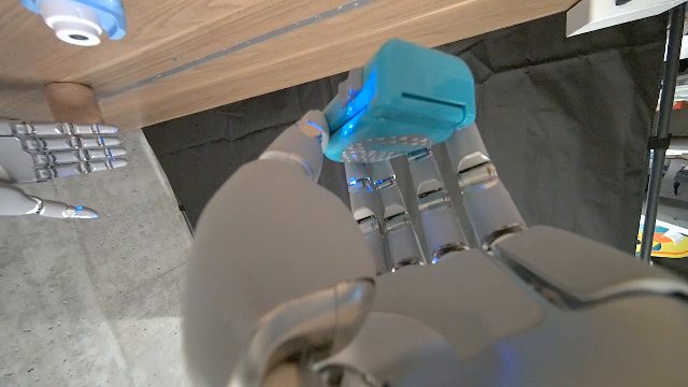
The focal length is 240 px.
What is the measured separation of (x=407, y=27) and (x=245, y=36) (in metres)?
0.274

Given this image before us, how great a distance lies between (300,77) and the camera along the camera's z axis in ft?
1.924

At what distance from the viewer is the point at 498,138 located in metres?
0.650

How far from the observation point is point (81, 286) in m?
0.732

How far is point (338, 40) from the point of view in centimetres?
42.4

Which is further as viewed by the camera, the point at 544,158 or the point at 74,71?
the point at 544,158

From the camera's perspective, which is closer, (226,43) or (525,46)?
(226,43)

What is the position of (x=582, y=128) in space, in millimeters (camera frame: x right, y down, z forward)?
(598, -179, 602)

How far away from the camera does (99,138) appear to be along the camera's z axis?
0.410 metres

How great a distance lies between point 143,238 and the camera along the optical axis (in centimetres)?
91.5

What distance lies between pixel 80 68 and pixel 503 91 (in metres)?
0.854

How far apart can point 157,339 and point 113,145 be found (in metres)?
0.819

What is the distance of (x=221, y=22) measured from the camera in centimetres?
31.2

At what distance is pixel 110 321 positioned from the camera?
79.2 cm

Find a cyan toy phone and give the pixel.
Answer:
(403,103)

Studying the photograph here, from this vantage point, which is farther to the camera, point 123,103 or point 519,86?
point 519,86

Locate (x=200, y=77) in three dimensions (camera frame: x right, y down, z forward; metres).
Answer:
(-0.291, -0.236, 0.479)

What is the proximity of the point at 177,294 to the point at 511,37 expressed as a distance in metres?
1.409
